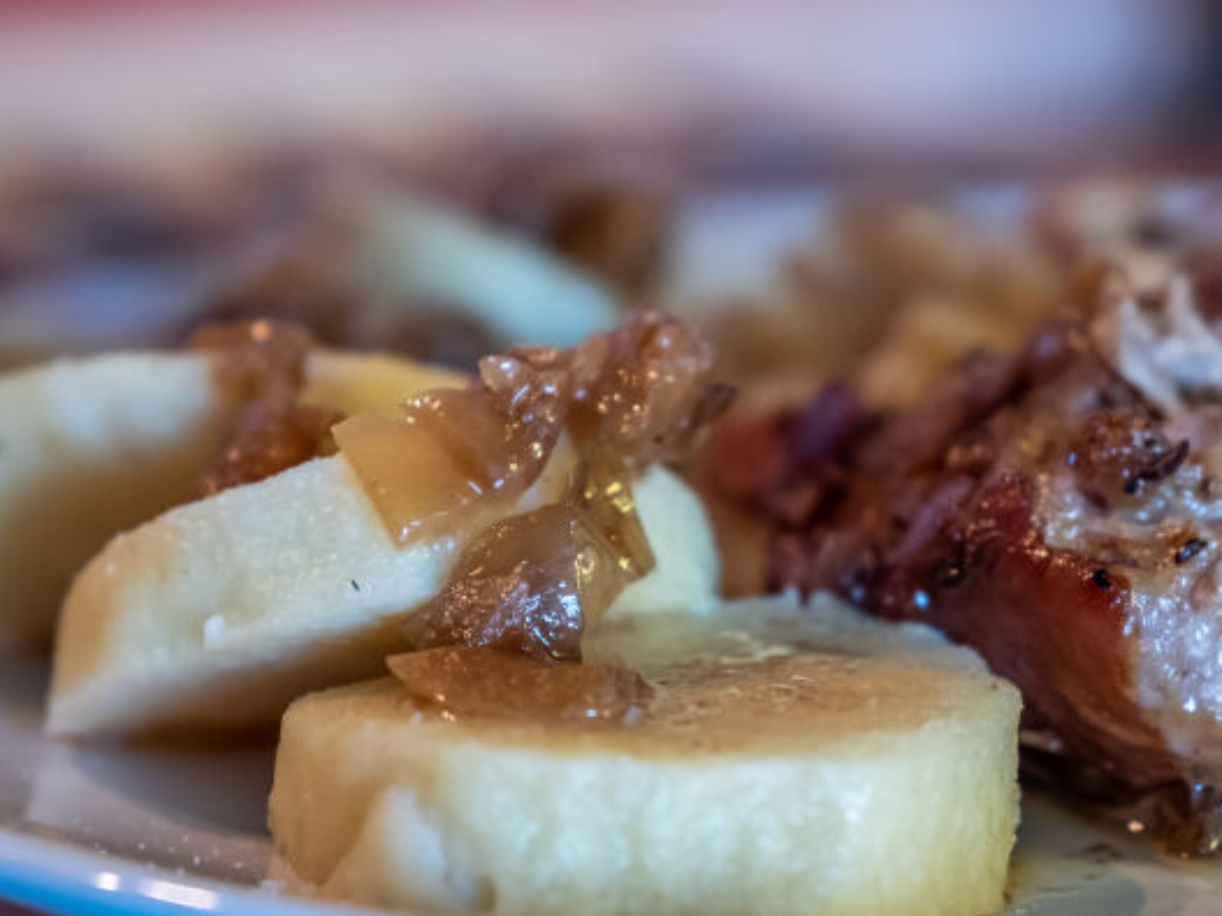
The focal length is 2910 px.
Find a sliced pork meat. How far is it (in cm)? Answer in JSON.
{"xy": [1206, 569], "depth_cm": 26.8}
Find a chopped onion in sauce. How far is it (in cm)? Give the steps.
Pixel: (520, 687)
Edges: (388, 669), (652, 699)
Apparent size = √((652 − 388)² + (699 − 669)²) = 266 px
Real size ≈ 2.3 cm
Depth = focal length × real size ÷ apparent size = 2910 × 2.3 ÷ 266 = 25.2 cm
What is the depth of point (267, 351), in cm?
30.0
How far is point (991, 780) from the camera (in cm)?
25.4
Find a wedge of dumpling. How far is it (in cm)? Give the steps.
Pixel: (682, 787)
Edges: (272, 815), (1016, 773)
Apparent size = √((1016 − 272)² + (815 − 773)²) = 745 px
Real size ≈ 6.2 cm
Depth = focal length × real size ÷ apparent size = 2910 × 6.2 ÷ 745 = 24.2 cm
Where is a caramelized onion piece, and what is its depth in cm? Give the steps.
Pixel: (529, 416)
Edges: (367, 481), (710, 365)
Apparent size = √((710 − 367)² + (481 − 365)²) = 362 px
Real size ≈ 3.3 cm
Depth = focal length × real size ÷ apparent size = 2910 × 3.3 ÷ 362 = 26.5 cm
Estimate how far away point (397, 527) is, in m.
0.261
